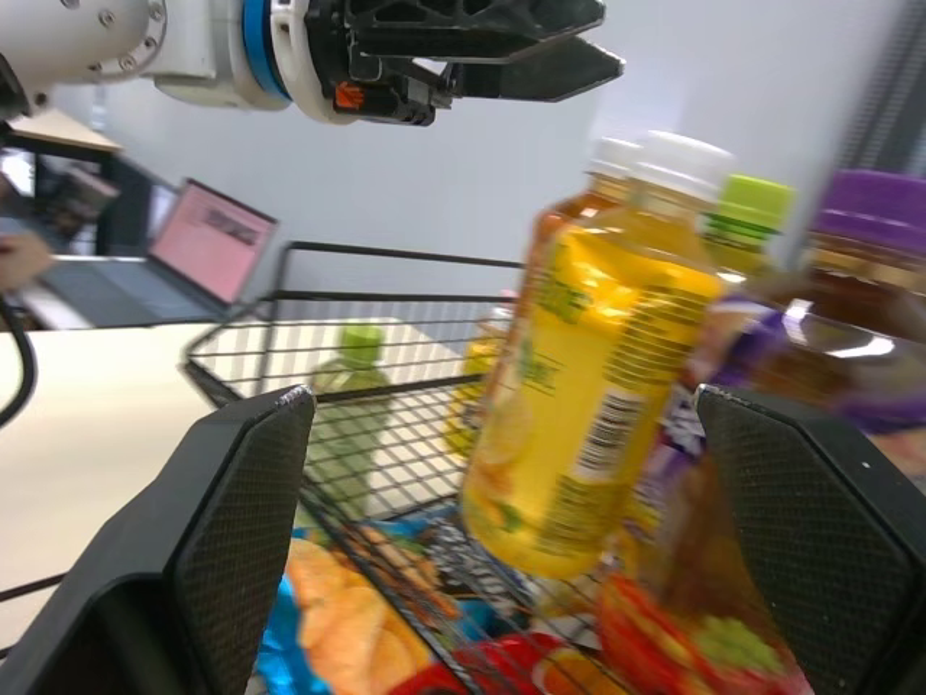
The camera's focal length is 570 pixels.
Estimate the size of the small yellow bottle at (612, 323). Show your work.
Real size ≈ 15.5 cm
Opposite edges: (506, 562), (694, 140)
Size in the image = √((694 − 506)² + (562 − 140)²) = 462 px
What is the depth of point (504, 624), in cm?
28.0
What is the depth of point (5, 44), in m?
0.215
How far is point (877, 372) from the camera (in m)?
0.124
